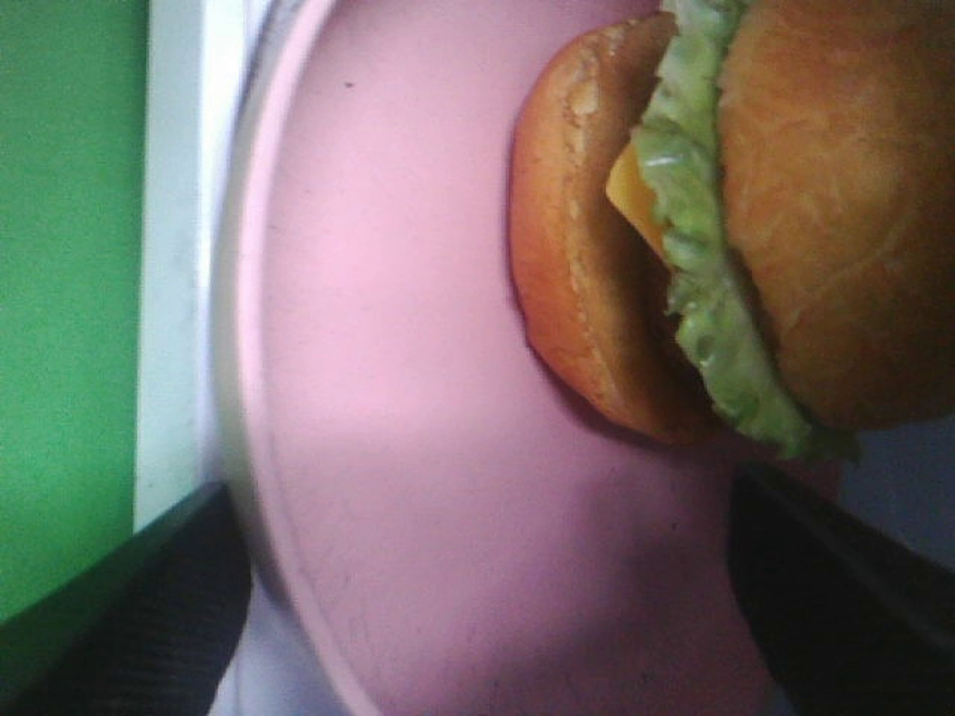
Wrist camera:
**Question:** What vertical offset, in the gripper frame, lies between the pink plate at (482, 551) and the gripper's approach axis? Answer in a sentence.
**Answer:** It's 3.2 centimeters down.

**Question:** Left of the end effector or right of it, where's the burger? Answer in a sentence.
**Answer:** That's right.

**Question:** The pink plate: still ahead of the fingertips after they advance 5 centimeters in the direction they face? Yes or no?
**Answer:** No.

**Question:** How far is the burger displaced vertically from the end effector's aim, in the end effector frame? Answer in a sentence.
**Answer:** Moving 4.1 centimeters up aligns it.

**Question:** What distance separates the burger from the camera? Answer in a sentence.
**Answer:** I'd say 13.5 centimeters.

